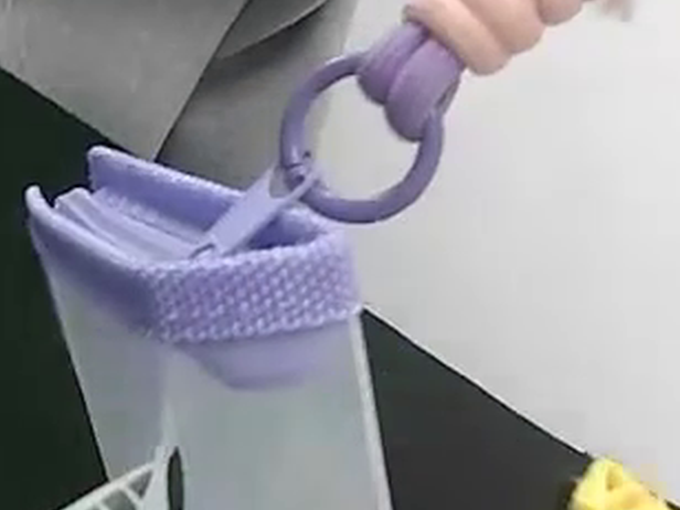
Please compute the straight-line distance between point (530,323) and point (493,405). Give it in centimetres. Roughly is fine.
35 centimetres
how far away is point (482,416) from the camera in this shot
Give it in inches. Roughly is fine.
24 inches
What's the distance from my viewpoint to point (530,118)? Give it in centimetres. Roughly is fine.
106 centimetres
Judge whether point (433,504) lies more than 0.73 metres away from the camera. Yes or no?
no
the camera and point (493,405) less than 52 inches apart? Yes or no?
yes
